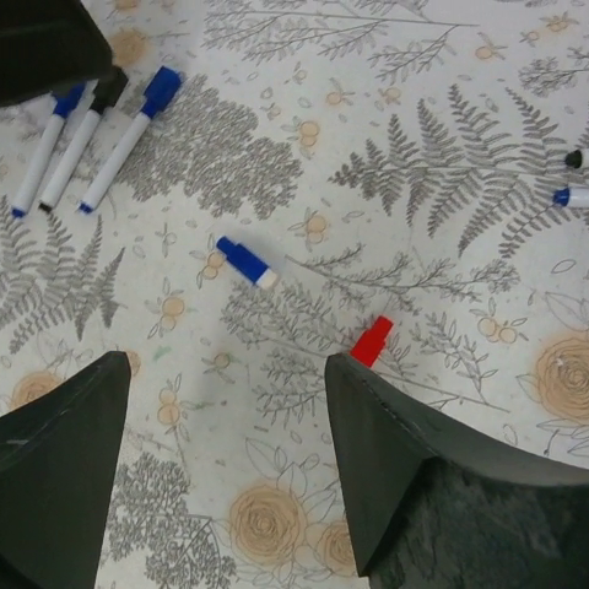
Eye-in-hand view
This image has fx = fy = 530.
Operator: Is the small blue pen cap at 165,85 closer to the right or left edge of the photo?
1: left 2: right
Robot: 1
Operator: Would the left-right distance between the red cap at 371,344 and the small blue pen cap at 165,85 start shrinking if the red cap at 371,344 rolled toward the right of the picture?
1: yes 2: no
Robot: 2
